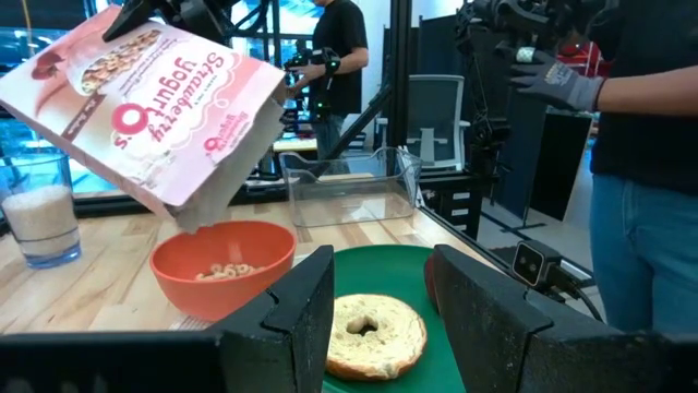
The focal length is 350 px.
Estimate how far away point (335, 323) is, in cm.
33.3
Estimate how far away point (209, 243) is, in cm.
43.4
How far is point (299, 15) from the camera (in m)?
3.42
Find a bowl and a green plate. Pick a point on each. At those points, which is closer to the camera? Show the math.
Bowl: pixel (182, 258), depth ≈ 40.5 cm
Green plate: pixel (376, 269), depth ≈ 44.9 cm
Comparison: 40.5 < 44.9
Closer to the camera: bowl
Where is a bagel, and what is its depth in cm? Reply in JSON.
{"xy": [374, 356], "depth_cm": 29.1}
